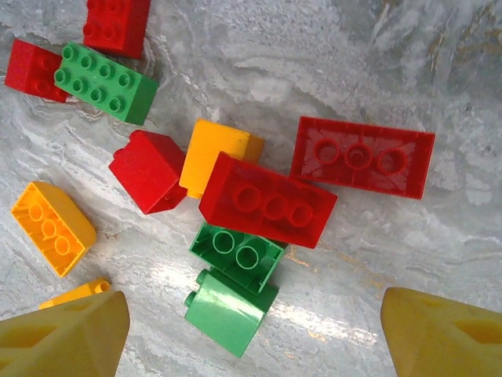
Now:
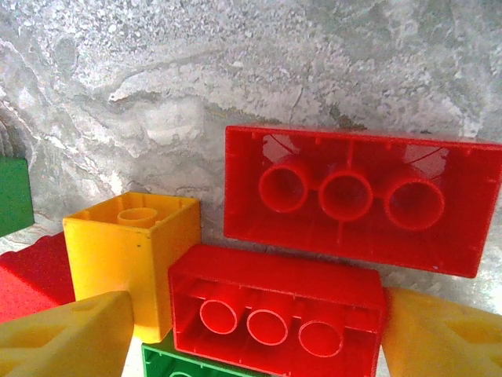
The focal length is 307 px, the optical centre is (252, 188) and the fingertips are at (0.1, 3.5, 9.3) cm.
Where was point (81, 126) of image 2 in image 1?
[208, 75]
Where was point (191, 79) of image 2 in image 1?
[290, 70]
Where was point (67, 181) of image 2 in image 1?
[182, 104]
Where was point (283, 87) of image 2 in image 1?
[340, 90]
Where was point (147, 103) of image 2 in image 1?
[258, 74]
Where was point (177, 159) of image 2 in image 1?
[263, 111]
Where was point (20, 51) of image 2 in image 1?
[190, 21]
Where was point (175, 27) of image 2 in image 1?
[292, 41]
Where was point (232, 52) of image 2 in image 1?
[319, 64]
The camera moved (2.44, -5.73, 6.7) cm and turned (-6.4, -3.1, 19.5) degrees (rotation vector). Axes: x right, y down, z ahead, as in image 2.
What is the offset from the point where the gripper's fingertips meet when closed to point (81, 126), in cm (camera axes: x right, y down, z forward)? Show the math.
In image 1: (208, 75)
Lens distortion: small
Without the rotation = (208, 75) rotated by (6.4, 3.1, -19.5) degrees = (181, 56)
Shift in x = 181 - 81 = 100 px
Pixels from centre = 181 - 252 = -71 px
Depth = (focal length * move right - pixels from centre * move ahead) / shift = (307 * 2.44 - (-71) * 6.7) / 100 = (749.08 - (-475.7)) / 100 = 1224.78 / 100 = 12.2 cm
Right of the camera = (x - centre x) * depth / focal length = (81 - 252) * 12.2 / 307 = -6.8 cm
Down from the camera = (y - centre y) * depth / focal length = (126 - 188) * 12.2 / 307 = -2.5 cm
From the fingertips = (right, down, depth) - fingertips = (-6.8, -2.5, 12.2) - (0.1, 3.5, 9.3) = (-6.9, -6.0, 2.9) cm
Between the fingers? no
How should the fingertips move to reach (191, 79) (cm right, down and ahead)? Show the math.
In image 1: (290, 70)
Lens distortion: small
Without the rotation = (290, 70) rotated by (6.4, 3.1, -19.5) degrees = (259, 19)
Shift in x = 259 - 191 = 68 px
Pixels from centre = 259 - 252 = 7 px
Depth = (focal length * move right - pixels from centre * move ahead) / shift = (307 * 2.44 - 7 * 6.7) / 68 = (749.08 - 46.9) / 68 = 702.18 / 68 = 10.3 cm
Right of the camera = (x - centre x) * depth / focal length = (191 - 252) * 10.3 / 307 = -2.0 cm
Down from the camera = (y - centre y) * depth / focal length = (79 - 188) * 10.3 / 307 = -3.7 cm
From the fingertips = (right, down, depth) - fingertips = (-2.0, -3.7, 10.3) - (0.1, 3.5, 9.3) = (-2.1, -7.2, 1.0) cm
Between the fingers? no
